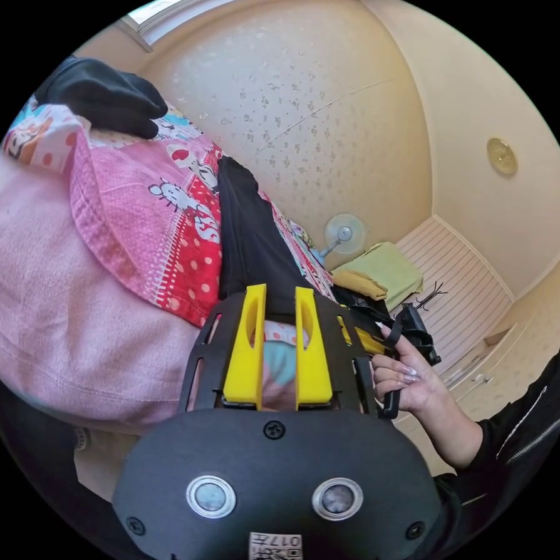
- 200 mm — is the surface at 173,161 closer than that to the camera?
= No.
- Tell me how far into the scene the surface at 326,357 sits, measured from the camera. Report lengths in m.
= 0.074
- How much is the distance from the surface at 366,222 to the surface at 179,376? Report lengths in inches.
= 95.8
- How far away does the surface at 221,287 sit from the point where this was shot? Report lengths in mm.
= 166
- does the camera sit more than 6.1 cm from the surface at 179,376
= Yes.
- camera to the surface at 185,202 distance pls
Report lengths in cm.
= 20.2
